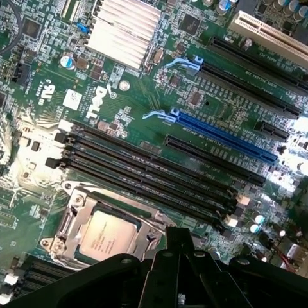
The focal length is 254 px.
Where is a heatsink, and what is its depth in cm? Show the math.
Pixel: (120, 32)
Edges: (96, 18), (151, 40)
Span in the image = sqrt((151 - 96)^2 + (40 - 18)^2) = 59 px
Actual span: about 4.1 cm
Depth = focal length * actual span / span in the image = 254 * 4.1 / 59 = 17.7 cm
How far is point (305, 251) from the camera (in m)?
0.213
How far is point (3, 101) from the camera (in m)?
0.191
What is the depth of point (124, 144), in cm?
20.0
